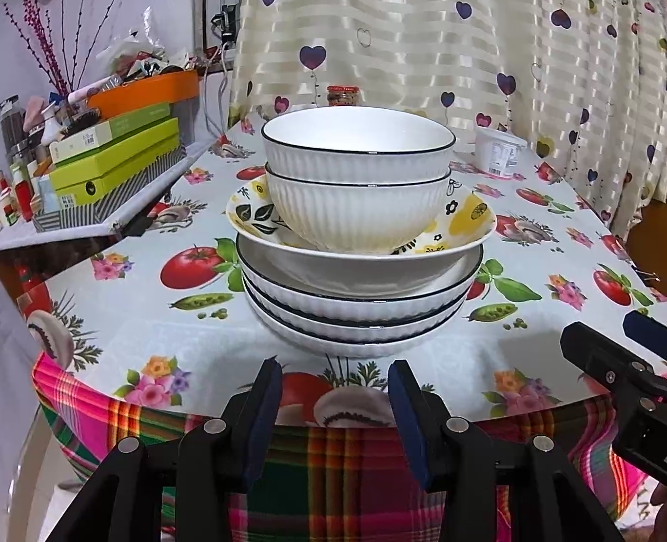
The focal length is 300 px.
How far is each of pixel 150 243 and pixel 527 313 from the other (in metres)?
0.40

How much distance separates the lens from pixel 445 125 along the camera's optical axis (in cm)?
71.3

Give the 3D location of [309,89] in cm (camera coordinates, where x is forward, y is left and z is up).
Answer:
(65.8, 5.9, 46.1)

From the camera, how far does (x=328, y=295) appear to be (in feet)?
0.49

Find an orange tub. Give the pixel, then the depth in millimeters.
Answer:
(148, 93), 493 millimeters

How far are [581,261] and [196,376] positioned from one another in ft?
1.45

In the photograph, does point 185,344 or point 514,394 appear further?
point 185,344

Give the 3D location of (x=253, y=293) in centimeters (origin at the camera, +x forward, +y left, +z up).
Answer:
(18.6, 5.1, -1.4)

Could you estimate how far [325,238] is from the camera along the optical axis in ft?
0.54

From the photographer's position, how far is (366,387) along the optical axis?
174 mm

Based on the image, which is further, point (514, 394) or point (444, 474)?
point (514, 394)

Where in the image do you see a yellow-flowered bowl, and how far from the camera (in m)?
(469,214), 0.193 m

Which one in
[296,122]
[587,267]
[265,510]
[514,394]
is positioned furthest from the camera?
[587,267]

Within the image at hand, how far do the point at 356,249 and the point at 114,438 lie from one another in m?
0.21

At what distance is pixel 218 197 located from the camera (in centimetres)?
39.4

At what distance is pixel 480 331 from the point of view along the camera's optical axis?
0.684 feet

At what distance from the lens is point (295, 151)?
5.34 inches

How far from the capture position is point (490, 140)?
47.9 centimetres

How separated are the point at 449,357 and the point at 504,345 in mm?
50
